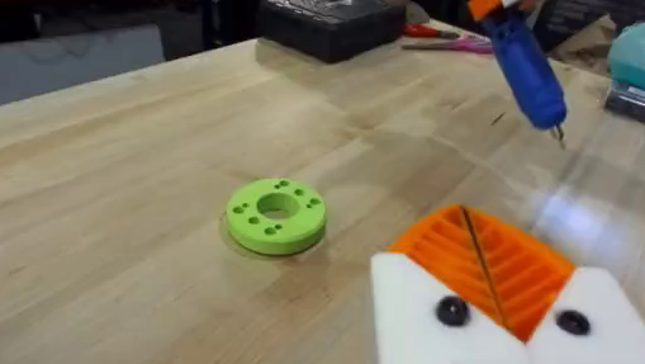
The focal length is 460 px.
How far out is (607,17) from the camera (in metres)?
1.518

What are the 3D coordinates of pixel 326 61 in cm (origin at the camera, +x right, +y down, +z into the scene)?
(0.7, -19.2, 74.8)

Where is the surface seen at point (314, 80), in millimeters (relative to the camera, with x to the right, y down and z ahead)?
(-10, -150, 693)

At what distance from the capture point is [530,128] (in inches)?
24.99

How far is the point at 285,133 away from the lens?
0.561 m

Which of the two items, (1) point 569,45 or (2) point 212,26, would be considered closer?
(1) point 569,45

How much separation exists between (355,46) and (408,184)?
36.3 cm

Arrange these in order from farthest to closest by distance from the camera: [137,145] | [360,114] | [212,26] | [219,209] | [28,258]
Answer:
[212,26], [360,114], [137,145], [219,209], [28,258]

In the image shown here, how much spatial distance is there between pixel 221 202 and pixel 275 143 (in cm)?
12.2

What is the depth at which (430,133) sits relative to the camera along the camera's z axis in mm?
593

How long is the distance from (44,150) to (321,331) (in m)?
0.350

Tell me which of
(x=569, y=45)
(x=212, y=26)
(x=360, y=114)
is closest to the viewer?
(x=360, y=114)

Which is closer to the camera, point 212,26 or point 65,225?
point 65,225

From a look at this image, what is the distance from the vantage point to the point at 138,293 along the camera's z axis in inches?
13.76

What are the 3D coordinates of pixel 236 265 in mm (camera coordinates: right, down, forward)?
(-70, 69, 380)

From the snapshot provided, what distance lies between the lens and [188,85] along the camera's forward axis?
0.638m

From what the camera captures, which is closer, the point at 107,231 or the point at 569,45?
the point at 107,231

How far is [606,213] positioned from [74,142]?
1.889ft

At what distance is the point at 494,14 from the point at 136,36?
1.373m

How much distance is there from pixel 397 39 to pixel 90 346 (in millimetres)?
741

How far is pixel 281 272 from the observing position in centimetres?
37.9

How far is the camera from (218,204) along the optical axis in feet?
1.449

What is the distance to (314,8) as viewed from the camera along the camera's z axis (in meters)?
0.775
